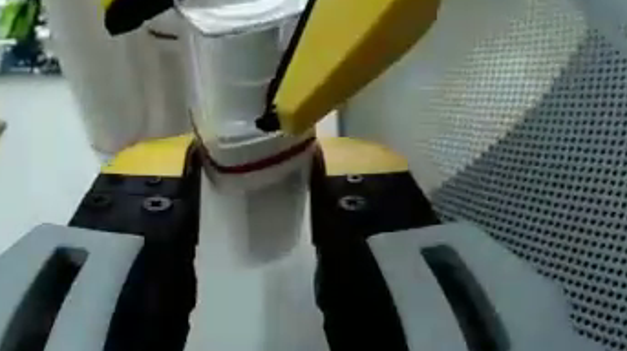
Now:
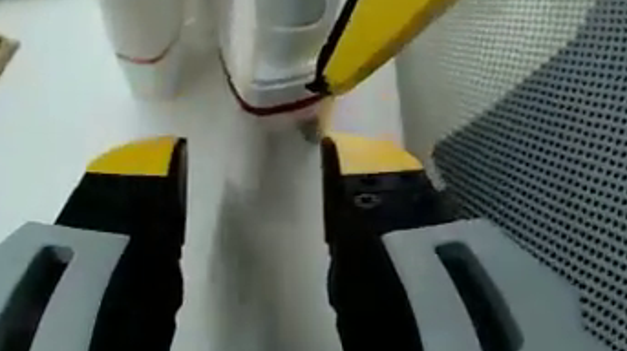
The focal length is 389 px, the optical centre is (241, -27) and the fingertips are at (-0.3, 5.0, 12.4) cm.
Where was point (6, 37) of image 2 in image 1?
out of view
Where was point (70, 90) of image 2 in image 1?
[51, 169]
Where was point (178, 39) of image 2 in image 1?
[146, 127]
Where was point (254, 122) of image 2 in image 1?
[228, 181]
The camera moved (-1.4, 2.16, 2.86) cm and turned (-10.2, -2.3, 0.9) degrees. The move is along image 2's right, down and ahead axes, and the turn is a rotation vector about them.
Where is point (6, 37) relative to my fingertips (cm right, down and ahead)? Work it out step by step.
Same point in image 1: out of view, so can't triangulate
Estimated depth: about 20.0 cm
Right of the camera: about -14.2 cm
Down from the camera: about 3.9 cm
Offset = (right, down, depth) - fingertips = (-14.2, 3.9, 20.0) - (-0.3, 5.0, 12.4) = (-13.9, -1.1, 7.6) cm
Between the fingers? no
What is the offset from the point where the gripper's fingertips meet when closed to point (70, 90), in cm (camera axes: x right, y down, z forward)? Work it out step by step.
Same point in image 1: (51, 169)
Lens distortion: too large to triangulate
Estimated depth: about 17.8 cm
Right of the camera: about -8.8 cm
Down from the camera: about 6.0 cm
Offset = (right, down, depth) - fingertips = (-8.8, 6.0, 17.8) - (-0.3, 5.0, 12.4) = (-8.5, 1.0, 5.4) cm
Between the fingers? no
